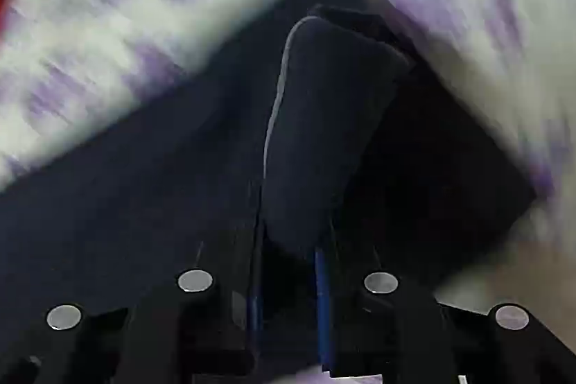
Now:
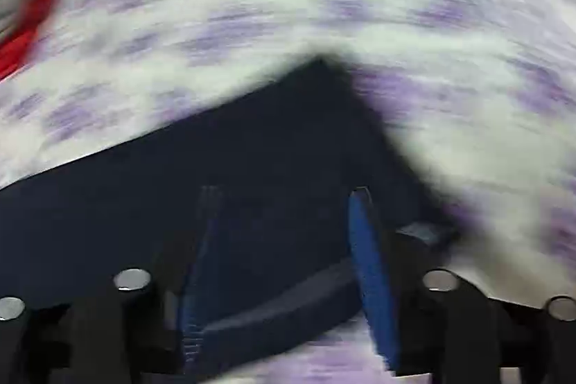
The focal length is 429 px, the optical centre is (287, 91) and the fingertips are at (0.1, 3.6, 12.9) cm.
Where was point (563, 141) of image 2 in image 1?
out of view
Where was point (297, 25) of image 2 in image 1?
out of view
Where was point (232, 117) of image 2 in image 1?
[236, 63]
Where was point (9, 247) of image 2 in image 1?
[23, 254]
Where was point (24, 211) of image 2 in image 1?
[32, 212]
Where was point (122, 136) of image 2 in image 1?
[122, 107]
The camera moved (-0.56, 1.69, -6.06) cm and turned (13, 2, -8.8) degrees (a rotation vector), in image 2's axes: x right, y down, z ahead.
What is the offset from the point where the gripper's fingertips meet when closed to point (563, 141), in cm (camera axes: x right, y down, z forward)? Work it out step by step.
Match in image 1: out of view, so can't triangulate
Estimated depth ≈ 20.0 cm
Right of the camera ≈ 15.3 cm
Down from the camera ≈ 2.8 cm
Offset = (right, down, depth) − fingertips = (15.3, 2.8, 20.0) − (0.1, 3.6, 12.9) = (15.2, -0.8, 7.1) cm
Between the fingers? no
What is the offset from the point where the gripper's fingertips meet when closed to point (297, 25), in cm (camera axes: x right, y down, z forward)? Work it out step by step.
Match in image 1: out of view, so can't triangulate
Estimated depth ≈ 32.6 cm
Right of the camera = (x − centre x) × depth ÷ focal length = (297 − 287) × 32.6 ÷ 429 = 0.8 cm
Down from the camera = (y − centre y) × depth ÷ focal length = (25 − 91) × 32.6 ÷ 429 = -5.0 cm
Offset = (right, down, depth) − fingertips = (0.8, -5.0, 32.6) − (0.1, 3.6, 12.9) = (0.7, -8.6, 19.7) cm
Between the fingers? no
